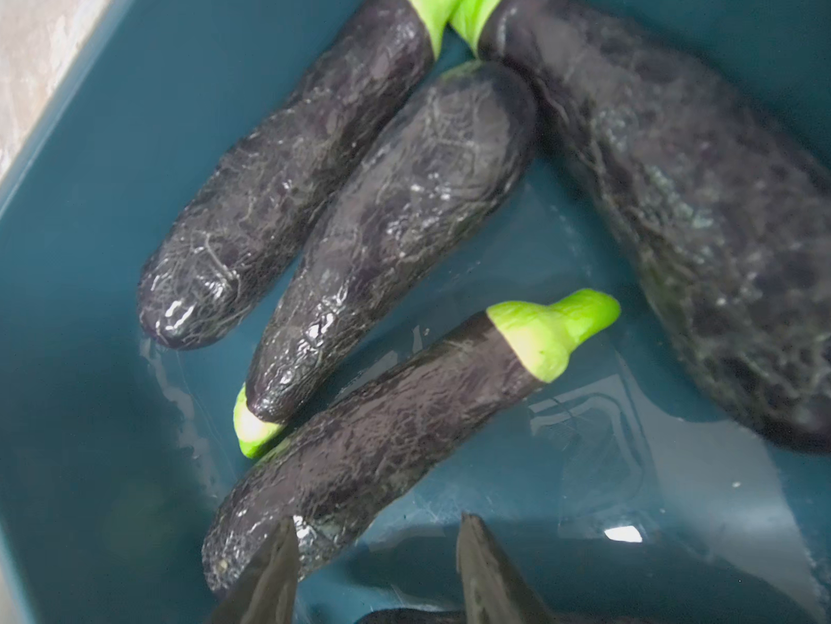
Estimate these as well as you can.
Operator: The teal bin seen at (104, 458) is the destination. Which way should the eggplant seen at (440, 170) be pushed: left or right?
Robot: left
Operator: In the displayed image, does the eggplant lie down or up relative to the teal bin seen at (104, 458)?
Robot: up
